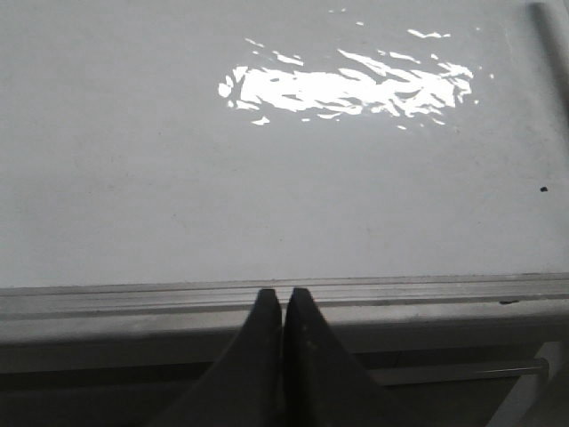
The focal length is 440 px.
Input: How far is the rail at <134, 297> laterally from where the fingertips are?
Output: 5.5 centimetres left
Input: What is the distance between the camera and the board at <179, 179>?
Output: around 17.6 centimetres
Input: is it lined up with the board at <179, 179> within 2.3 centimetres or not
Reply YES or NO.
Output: NO
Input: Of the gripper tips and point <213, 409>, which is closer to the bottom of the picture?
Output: point <213, 409>
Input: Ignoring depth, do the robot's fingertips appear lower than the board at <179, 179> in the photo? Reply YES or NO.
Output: YES
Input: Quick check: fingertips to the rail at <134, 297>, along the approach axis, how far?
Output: around 4.4 centimetres
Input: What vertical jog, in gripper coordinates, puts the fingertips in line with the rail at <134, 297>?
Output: 2.1 centimetres down
